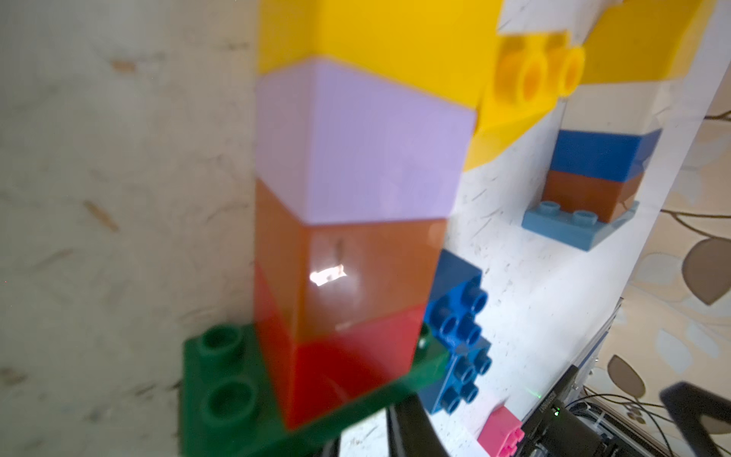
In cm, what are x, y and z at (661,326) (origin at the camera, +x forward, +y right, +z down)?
(48.5, 56.8, 17.4)

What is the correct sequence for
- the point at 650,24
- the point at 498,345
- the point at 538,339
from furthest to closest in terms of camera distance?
1. the point at 538,339
2. the point at 498,345
3. the point at 650,24

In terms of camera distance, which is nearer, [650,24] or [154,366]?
[154,366]

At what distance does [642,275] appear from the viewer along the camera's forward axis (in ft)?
1.591

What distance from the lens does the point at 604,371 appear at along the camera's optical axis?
1.920ft

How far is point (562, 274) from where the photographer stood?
216 mm

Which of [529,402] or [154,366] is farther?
[529,402]

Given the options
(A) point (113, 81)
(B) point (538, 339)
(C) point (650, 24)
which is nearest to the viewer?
(A) point (113, 81)

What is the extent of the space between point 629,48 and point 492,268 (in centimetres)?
10.5

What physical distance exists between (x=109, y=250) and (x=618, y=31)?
0.618 ft

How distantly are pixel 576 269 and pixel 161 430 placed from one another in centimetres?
30.5

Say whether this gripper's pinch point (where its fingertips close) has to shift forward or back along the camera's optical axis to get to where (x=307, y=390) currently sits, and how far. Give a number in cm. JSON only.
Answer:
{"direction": "back", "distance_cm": 4.8}

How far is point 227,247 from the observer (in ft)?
0.199

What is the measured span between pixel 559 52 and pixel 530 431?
1.483 feet

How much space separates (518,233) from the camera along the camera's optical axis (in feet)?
0.473

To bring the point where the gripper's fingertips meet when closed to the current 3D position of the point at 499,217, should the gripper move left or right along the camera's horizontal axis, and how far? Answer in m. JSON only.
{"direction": "right", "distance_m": 0.067}

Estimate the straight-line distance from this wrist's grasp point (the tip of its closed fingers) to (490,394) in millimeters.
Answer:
185

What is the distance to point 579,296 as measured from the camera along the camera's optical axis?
280 mm

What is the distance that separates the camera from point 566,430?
346 mm

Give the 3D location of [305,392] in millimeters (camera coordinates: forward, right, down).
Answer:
(47, -11, 28)

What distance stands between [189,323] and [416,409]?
0.203ft

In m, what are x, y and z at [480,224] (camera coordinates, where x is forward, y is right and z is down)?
(0.119, 0.054, -0.002)

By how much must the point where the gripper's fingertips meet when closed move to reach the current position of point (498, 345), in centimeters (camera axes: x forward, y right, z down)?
(9.3, 9.9, 3.0)

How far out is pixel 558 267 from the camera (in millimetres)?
204

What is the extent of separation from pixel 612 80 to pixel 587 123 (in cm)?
1.7

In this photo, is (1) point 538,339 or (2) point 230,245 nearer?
(2) point 230,245

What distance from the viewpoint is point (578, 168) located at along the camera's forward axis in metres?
0.128
